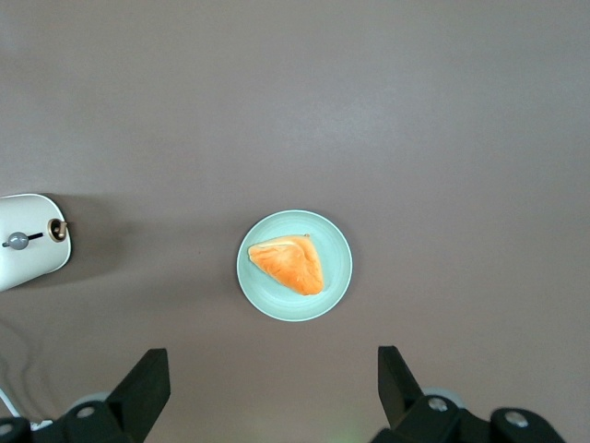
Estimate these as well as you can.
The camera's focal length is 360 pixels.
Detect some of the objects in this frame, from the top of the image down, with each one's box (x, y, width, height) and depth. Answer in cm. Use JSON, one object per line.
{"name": "light green plate", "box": [237, 210, 115, 111], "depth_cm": 63.5}
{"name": "bread slice", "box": [248, 234, 76, 61], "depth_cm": 59.6}

